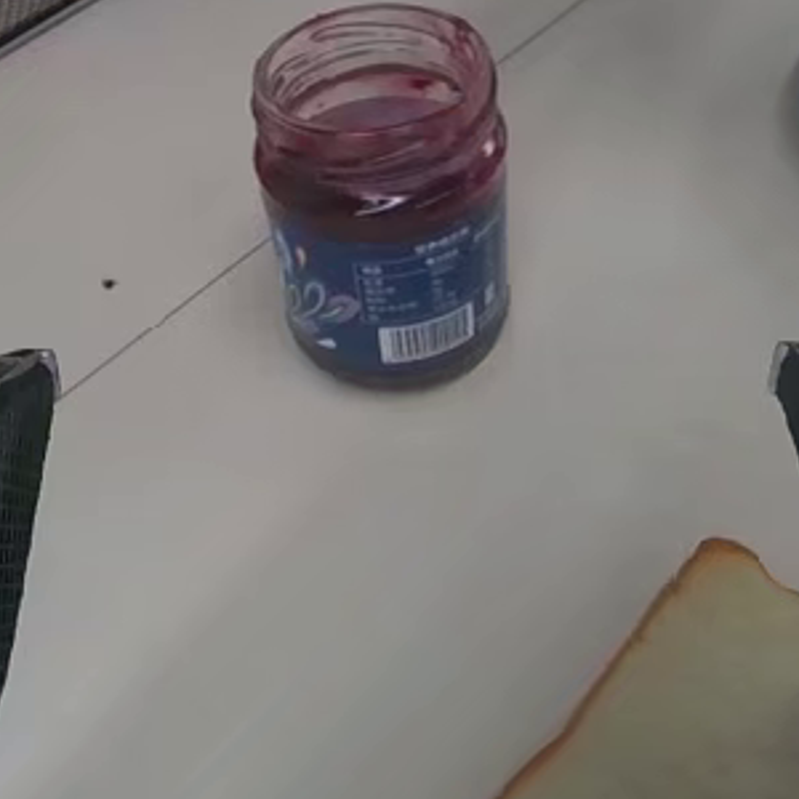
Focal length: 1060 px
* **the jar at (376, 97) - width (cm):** 5.3
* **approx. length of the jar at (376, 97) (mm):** 89
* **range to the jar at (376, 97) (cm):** 22.5
